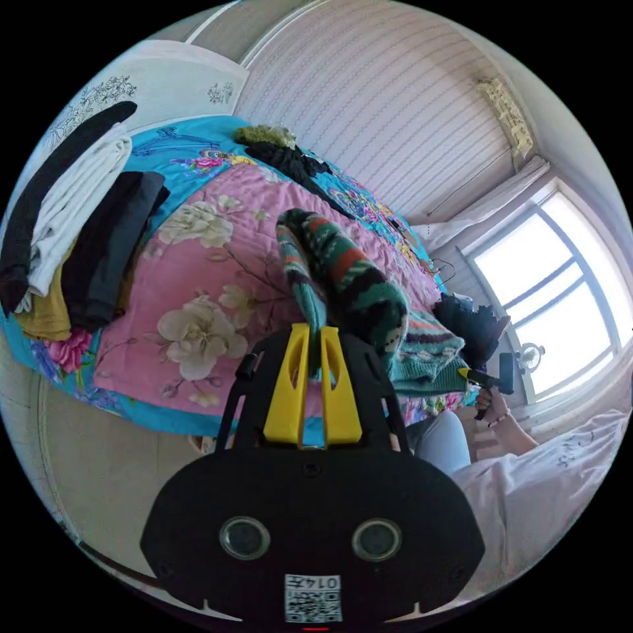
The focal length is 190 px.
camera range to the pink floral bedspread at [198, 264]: 11.1 in.
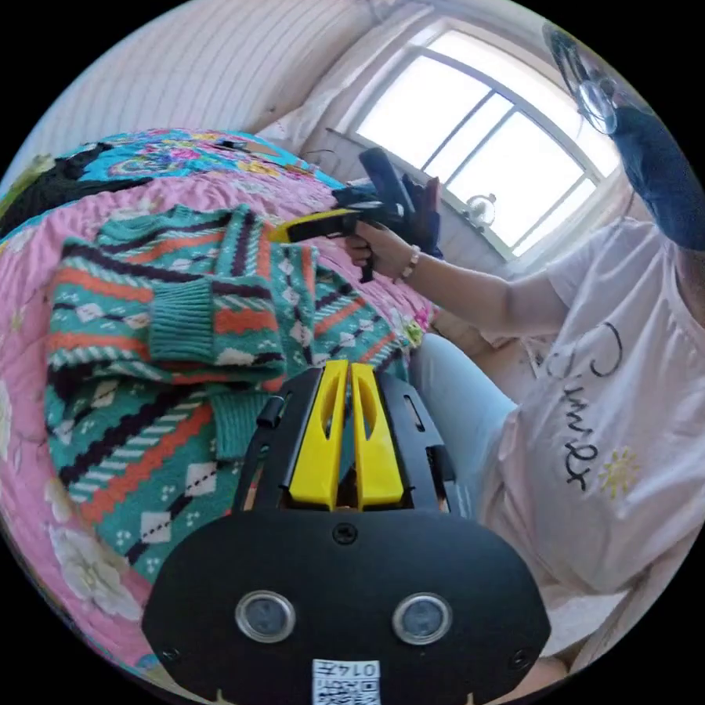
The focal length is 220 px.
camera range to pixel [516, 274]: 55.1 in.
